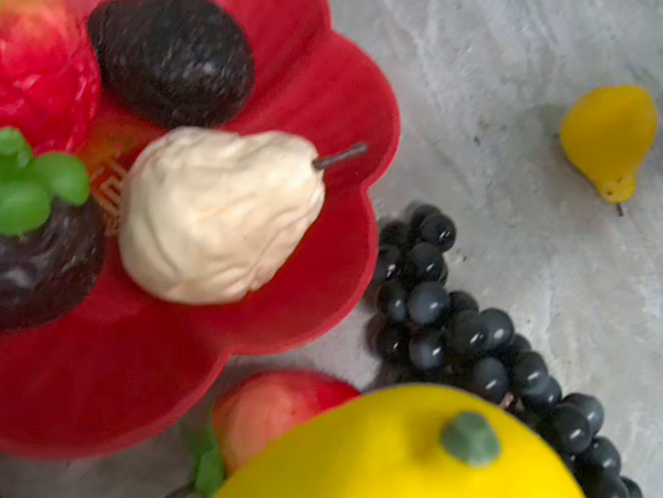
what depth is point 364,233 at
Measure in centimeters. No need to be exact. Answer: 24 centimeters
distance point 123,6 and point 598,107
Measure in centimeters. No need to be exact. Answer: 25 centimeters
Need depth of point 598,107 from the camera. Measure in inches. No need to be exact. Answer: 12 inches
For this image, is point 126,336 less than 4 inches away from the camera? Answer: No
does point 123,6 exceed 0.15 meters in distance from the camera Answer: Yes
